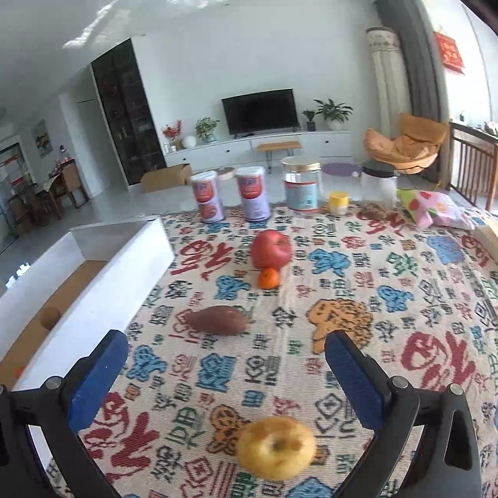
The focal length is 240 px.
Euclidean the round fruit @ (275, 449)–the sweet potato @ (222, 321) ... 17.0 centimeters
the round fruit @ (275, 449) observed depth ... 14.0 centimeters
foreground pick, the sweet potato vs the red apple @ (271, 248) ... the sweet potato
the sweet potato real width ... 3.8 centimeters
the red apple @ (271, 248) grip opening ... 6.6 centimeters
